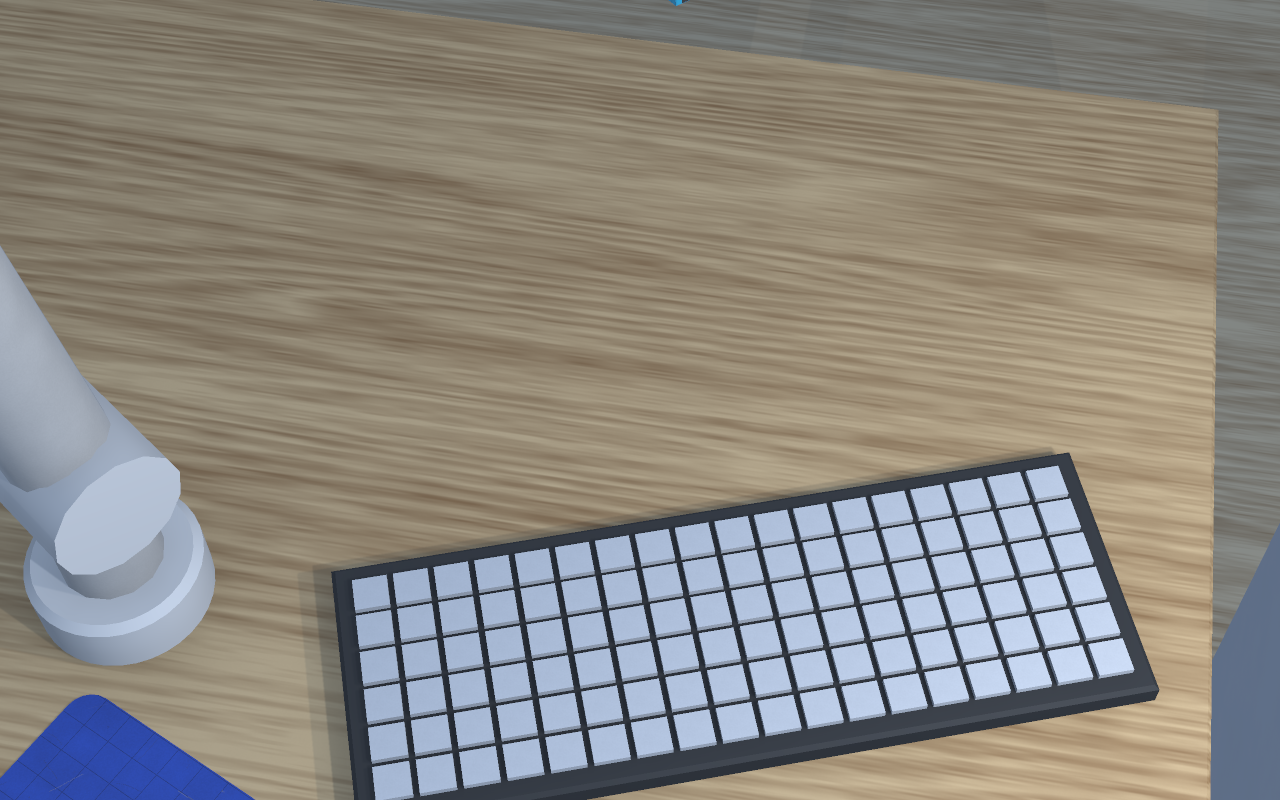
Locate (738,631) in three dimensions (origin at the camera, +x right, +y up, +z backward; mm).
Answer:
(45, -105, -865)

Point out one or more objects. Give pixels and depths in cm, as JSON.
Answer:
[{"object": "keyboard", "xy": [734, 639], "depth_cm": 85.9}]

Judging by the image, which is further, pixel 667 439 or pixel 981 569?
pixel 667 439

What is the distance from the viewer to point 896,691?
0.843 meters

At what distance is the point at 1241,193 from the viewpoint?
2089 mm

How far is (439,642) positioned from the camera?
86.3 cm

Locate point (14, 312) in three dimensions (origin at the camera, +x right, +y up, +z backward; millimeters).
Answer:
(-230, 32, -699)

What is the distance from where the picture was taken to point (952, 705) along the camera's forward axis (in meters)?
0.842

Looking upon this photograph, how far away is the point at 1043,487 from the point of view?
904 mm

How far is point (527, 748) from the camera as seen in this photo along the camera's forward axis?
829 mm

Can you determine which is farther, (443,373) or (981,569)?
(443,373)

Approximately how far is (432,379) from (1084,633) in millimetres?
345

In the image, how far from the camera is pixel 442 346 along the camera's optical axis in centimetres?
97.9

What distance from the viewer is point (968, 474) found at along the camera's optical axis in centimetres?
91.3

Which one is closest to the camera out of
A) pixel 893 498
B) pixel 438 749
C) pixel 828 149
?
pixel 438 749

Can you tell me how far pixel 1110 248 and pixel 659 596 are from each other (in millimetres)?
327

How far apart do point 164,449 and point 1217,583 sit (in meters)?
1.172

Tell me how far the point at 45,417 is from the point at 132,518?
7.8cm
